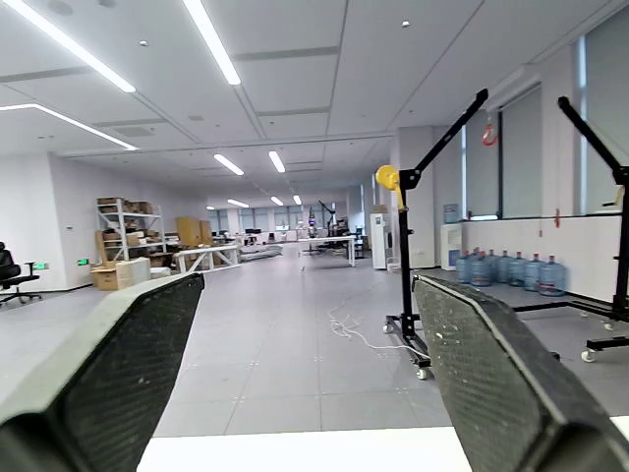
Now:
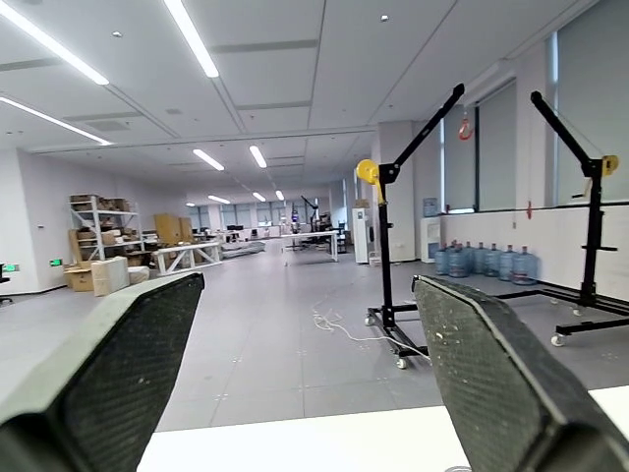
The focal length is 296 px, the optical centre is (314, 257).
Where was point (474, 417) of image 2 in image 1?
on the gripper
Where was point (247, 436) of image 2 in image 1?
[272, 449]
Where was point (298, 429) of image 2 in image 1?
[324, 444]
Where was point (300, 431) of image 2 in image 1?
[326, 447]
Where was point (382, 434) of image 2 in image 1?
[413, 455]
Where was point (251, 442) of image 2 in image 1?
[276, 457]
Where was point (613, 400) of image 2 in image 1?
out of view
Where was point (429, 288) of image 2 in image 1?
on the gripper
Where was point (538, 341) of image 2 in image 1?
on the gripper
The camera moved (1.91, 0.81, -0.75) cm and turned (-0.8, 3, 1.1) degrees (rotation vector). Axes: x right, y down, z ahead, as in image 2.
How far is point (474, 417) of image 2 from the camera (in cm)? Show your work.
Same point in image 1: it moves with the camera, so can't triangulate
Depth by eye ≈ 6.6 cm
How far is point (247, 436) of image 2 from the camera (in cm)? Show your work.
Same point in image 1: (272, 449)
Lens distortion: small
With the camera's turn undone = (272, 449) rotated by (0.8, -3, -1.1) degrees = (260, 446)
Shift in x = 260 − 247 = 13 px
Pixels from centre = 260 − 314 = -54 px
Depth = (focal length × move right − pixels from centre × move ahead) / shift = (296 × 1.91 − (-54) × (-0.75)) / 13 = (565.36 − 40.5) / 13 = 524.86 / 13 = 40.4 cm
